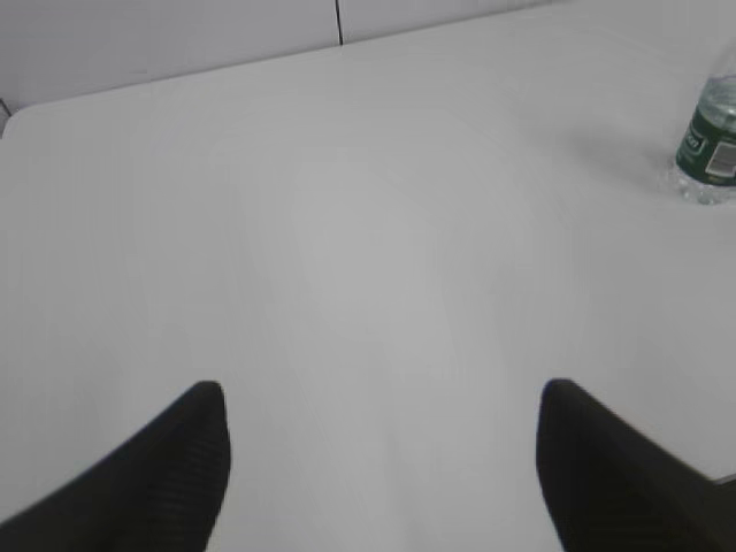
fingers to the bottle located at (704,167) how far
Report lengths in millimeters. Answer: about 428 millimeters
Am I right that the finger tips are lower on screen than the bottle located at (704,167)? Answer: yes
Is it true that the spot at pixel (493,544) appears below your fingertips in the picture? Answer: yes
